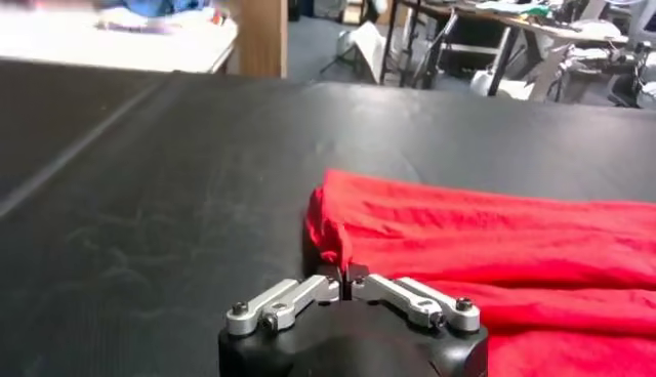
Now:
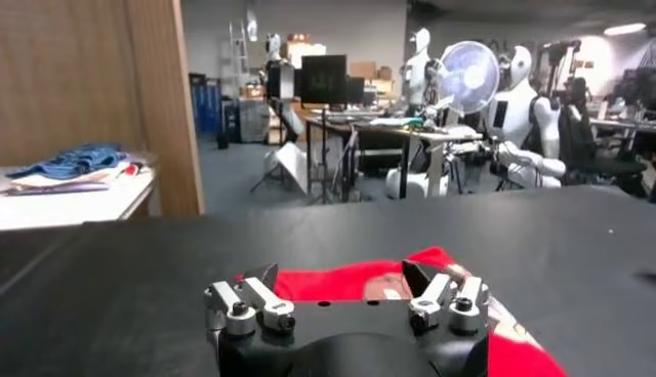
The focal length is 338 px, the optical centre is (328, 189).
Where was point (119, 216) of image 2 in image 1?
[208, 69]
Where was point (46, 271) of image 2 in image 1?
[144, 114]
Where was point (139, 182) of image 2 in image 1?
[225, 35]
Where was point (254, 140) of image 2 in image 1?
[328, 16]
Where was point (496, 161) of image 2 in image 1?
[636, 76]
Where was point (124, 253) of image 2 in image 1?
[221, 108]
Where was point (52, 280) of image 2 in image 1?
[151, 124]
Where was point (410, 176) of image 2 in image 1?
[503, 82]
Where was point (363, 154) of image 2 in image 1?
[448, 48]
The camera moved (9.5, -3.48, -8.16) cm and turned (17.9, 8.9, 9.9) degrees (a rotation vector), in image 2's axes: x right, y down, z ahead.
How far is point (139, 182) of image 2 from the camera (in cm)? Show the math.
Match in image 1: (225, 35)
Lens distortion: small
Corrected for the turn = (225, 35) rotated by (-17.9, -8.9, -9.9) degrees = (159, 167)
Shift in x = 159 − 139 = 20 px
Pixels from centre = 159 − 328 = -169 px
Depth = (focal length × move right − pixels from centre × move ahead) ÷ shift = (338 × 9.5 − (-169) × (-8.16)) ÷ 20 = (3211 − 1379.04) ÷ 20 = 1831.96 ÷ 20 = 91.6 cm
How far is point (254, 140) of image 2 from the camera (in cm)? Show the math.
Match in image 1: (328, 16)
Lens distortion: small
Corrected for the turn = (328, 16) rotated by (-17.9, -8.9, -9.9) degrees = (259, 139)
Shift in x = 259 − 254 = 5 px, too small to triangulate
Depth by eye ≈ 623.0 cm
